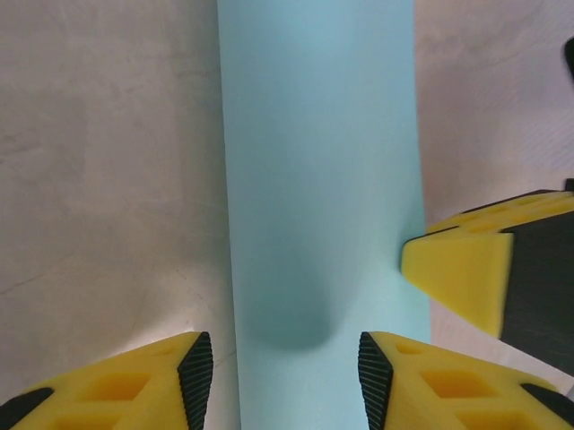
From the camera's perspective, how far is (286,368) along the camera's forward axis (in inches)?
4.90

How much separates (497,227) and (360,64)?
0.073m

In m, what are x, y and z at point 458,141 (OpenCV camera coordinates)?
(0.092, -0.039, 0.182)

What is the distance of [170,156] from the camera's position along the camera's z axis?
0.096m

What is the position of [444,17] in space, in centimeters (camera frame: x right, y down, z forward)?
(7.3, -9.0, 15.7)

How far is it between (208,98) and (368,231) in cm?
7.5

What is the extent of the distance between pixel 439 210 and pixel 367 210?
0.227 ft

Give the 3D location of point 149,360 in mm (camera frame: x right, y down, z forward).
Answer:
(-27, 30, 72)

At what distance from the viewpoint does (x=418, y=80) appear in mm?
154

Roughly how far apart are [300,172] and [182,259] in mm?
47

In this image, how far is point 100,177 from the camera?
0.087 meters

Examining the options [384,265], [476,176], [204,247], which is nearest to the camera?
[204,247]

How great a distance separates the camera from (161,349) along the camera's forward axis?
0.078m

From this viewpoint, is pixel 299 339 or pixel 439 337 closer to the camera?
pixel 299 339

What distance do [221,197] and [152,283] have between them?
0.032 m

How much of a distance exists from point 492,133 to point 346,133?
0.127 metres

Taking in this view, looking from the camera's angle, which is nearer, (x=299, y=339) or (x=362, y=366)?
(x=362, y=366)

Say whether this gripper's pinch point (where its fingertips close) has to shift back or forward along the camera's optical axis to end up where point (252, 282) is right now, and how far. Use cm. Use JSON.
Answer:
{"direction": "forward", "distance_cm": 2.3}

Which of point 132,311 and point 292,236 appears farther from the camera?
point 292,236

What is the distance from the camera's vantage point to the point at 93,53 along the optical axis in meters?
0.082

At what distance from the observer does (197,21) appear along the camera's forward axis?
0.310 ft

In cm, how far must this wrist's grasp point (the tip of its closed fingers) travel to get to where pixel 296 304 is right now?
3.1

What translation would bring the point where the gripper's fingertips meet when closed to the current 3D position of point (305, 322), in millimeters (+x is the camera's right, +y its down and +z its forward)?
(8, 3, 33)

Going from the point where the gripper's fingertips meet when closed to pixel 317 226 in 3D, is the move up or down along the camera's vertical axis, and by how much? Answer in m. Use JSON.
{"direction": "up", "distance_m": 0.032}

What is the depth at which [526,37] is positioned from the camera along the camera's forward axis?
0.678 feet

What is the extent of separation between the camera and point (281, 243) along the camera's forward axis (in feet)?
0.389

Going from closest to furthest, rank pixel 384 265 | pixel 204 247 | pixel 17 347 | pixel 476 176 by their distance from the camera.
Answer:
pixel 17 347 < pixel 204 247 < pixel 384 265 < pixel 476 176
